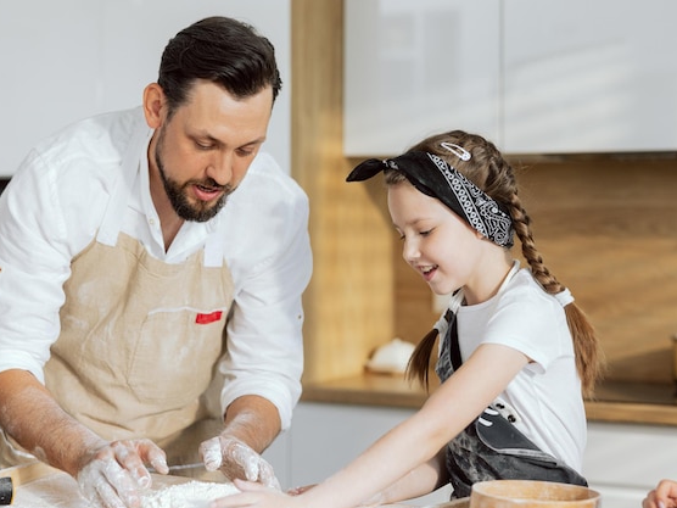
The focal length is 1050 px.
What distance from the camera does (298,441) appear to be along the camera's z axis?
9.06 ft

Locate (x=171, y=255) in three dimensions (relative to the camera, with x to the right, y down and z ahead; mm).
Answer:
(-276, 2, 1733)

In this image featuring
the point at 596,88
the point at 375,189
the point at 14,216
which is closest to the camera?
the point at 14,216

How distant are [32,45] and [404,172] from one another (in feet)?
6.35

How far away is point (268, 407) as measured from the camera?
1747mm

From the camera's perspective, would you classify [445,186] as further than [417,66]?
No

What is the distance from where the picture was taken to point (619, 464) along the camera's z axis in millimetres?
2462

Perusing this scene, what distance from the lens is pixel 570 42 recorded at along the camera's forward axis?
2677mm

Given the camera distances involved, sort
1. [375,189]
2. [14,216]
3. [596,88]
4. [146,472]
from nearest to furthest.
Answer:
[146,472] < [14,216] < [596,88] < [375,189]

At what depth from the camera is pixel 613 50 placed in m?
2.64

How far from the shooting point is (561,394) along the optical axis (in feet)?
4.71

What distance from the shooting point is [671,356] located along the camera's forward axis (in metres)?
2.95

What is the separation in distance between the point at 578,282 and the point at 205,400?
1501 mm

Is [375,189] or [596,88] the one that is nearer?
[596,88]

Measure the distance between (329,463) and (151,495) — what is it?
1429mm

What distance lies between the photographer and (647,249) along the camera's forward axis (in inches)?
117

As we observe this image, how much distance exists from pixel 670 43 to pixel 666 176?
47 cm

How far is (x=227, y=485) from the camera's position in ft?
4.45

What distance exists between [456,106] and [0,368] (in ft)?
5.12

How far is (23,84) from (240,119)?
1710 mm

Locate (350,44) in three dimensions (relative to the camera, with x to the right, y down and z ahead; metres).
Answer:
(0.03, -0.58, 2.91)

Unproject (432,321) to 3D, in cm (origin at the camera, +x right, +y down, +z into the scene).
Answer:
(29, 20, 322)

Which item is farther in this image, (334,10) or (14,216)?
(334,10)
